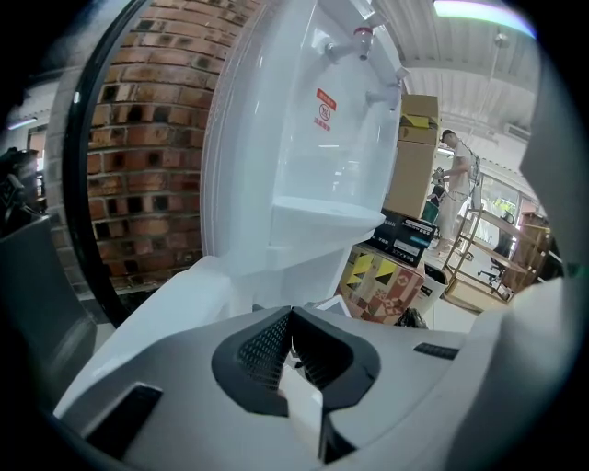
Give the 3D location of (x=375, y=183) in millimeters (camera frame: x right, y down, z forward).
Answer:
(158, -96, 243)

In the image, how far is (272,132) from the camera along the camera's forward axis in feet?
0.26

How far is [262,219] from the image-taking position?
3.87 inches

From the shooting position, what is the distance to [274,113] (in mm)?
74

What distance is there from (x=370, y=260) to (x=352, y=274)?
9.7 cm

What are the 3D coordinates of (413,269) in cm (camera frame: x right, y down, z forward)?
(38.9, 12.4, 36.9)

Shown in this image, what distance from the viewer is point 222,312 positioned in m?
0.09

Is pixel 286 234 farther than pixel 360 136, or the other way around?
pixel 360 136

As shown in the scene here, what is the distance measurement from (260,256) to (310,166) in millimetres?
113

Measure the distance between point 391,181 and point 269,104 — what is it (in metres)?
0.45

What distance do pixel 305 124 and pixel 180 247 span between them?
1.422ft

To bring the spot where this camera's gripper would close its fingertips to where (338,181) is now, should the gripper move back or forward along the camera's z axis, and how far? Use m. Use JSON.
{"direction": "forward", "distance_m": 0.081}

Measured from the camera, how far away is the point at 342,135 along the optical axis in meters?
0.16

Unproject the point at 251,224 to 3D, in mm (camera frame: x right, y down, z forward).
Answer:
(-31, -5, 94)

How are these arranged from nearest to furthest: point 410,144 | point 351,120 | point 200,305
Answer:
point 200,305, point 351,120, point 410,144

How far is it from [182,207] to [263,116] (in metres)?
0.37

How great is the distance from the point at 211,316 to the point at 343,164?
0.750ft

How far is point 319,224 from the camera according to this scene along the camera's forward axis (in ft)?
0.39

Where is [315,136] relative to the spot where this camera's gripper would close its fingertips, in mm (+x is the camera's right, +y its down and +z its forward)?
(14, -162, 28)

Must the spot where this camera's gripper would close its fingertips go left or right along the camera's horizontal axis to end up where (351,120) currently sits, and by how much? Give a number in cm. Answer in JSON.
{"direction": "right", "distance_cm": 7.3}

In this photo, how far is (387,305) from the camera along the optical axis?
0.42 meters

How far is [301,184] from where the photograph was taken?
0.15 m

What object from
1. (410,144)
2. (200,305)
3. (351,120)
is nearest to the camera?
(200,305)

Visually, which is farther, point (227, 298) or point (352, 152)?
point (352, 152)

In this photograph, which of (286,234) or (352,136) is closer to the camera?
(286,234)

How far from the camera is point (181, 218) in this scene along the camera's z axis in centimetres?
31.5

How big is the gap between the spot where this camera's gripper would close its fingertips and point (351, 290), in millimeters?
500
